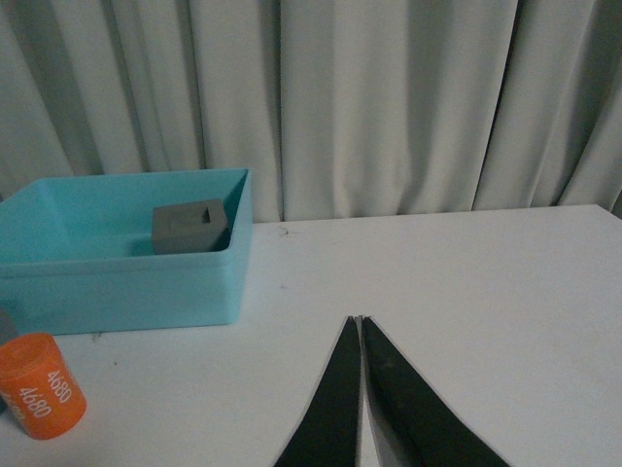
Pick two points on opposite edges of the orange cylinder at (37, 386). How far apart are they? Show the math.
Real size ≈ 9.1 cm
Edge pixels: (13, 340), (62, 433)
Apparent size = sqrt((62 - 13)^2 + (433 - 340)^2) = 105 px
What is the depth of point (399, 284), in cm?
49.6
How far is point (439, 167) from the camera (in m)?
0.606
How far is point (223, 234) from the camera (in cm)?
46.5
